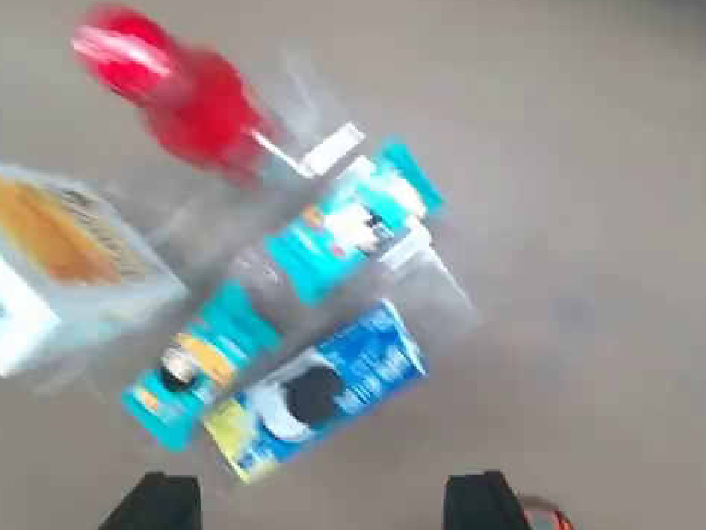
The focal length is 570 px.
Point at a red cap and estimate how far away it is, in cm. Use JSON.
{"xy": [119, 45], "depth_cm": 18.8}
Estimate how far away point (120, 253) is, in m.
0.330
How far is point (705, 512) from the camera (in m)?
0.540
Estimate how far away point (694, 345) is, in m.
0.523
